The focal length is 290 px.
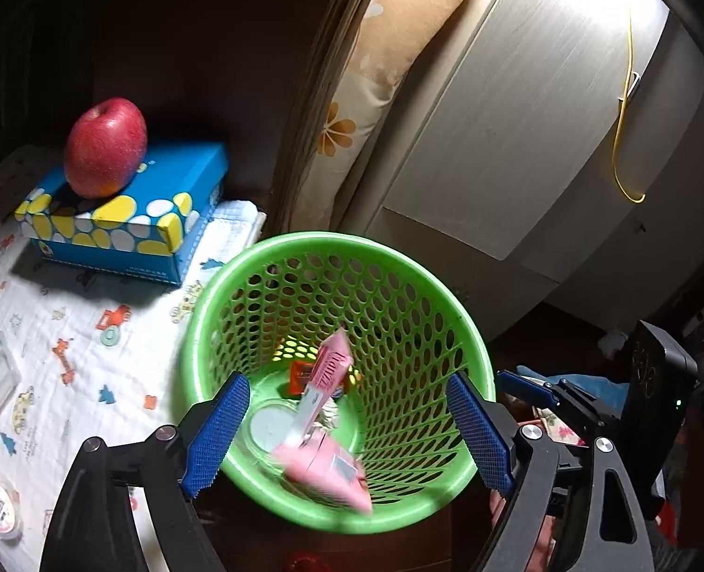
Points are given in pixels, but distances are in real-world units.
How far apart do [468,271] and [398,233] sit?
0.25 metres

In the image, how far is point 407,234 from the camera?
67.5 centimetres

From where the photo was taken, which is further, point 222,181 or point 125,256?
point 222,181

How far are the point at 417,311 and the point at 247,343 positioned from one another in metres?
0.20

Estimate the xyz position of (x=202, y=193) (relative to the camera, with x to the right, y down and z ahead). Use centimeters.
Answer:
(-14.2, -9.0, 23.9)

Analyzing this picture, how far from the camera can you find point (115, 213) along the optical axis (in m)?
0.17

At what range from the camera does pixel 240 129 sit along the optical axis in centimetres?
27.6

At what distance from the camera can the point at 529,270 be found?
75.9 cm

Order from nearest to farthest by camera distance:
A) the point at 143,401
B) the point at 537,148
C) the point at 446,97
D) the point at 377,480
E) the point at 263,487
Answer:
the point at 263,487
the point at 143,401
the point at 377,480
the point at 446,97
the point at 537,148

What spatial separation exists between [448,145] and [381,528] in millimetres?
584

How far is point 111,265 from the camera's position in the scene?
0.21m

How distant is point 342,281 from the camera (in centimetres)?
33.0

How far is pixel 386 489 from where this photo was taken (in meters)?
0.21

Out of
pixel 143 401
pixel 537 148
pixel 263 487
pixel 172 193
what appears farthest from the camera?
pixel 537 148

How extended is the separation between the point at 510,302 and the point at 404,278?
74.3 cm

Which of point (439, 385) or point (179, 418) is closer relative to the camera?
point (179, 418)

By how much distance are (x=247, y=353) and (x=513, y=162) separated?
596 millimetres

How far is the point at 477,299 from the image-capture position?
0.86 metres

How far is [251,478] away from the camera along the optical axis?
0.13 m

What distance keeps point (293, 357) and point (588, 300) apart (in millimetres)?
2112

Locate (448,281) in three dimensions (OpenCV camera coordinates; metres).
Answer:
(0.279, -0.014, 0.800)

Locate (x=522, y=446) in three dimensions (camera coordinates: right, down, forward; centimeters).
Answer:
(5.3, 4.9, 6.7)

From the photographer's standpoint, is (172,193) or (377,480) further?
(377,480)
